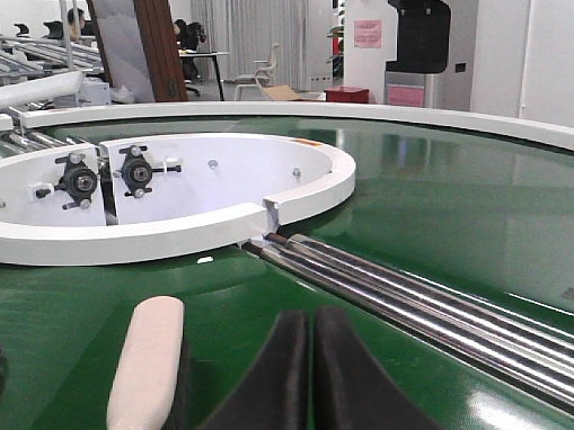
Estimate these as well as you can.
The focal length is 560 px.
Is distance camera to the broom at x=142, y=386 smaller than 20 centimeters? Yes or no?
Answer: No.
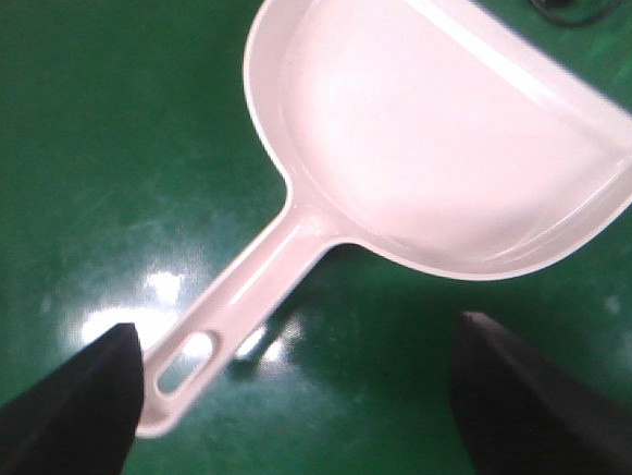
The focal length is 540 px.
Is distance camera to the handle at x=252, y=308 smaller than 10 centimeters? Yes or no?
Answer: No.
